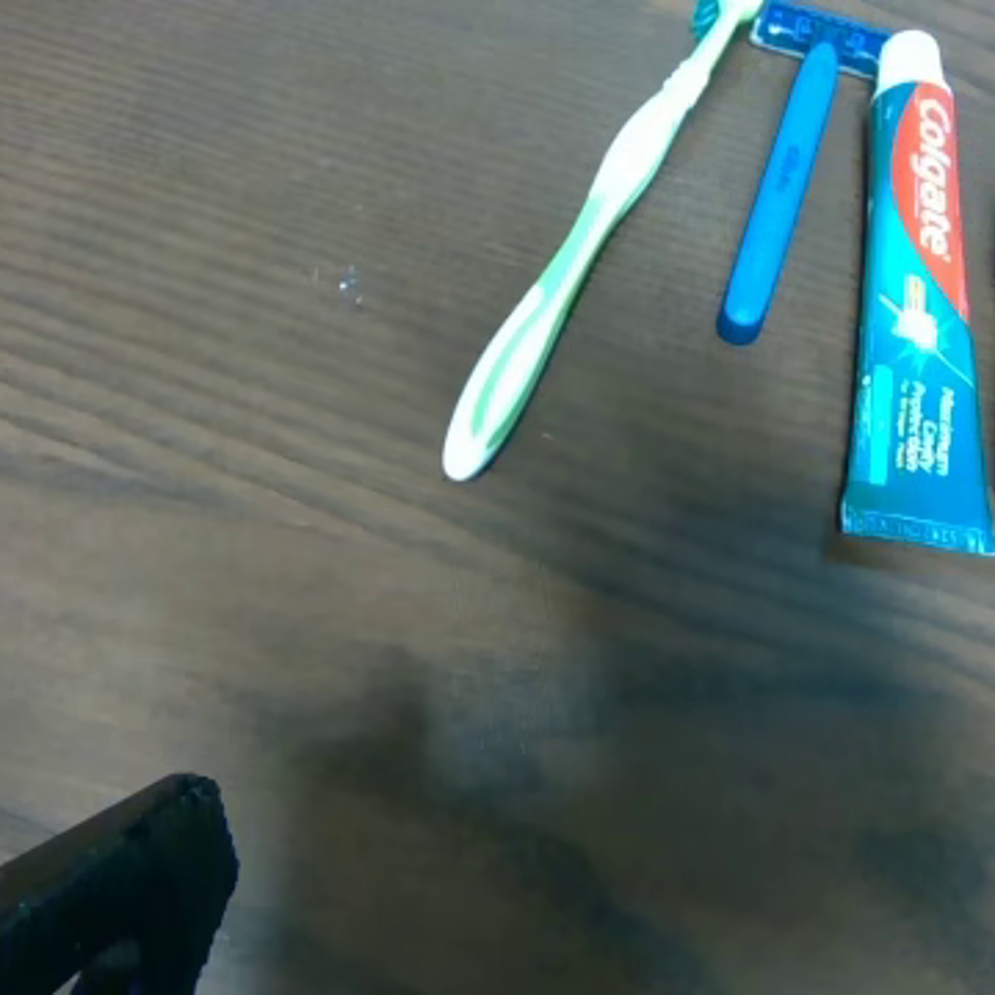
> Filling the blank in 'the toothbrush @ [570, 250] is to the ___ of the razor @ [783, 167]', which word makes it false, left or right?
Right
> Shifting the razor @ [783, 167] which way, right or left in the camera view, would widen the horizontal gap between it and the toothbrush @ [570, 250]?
Right
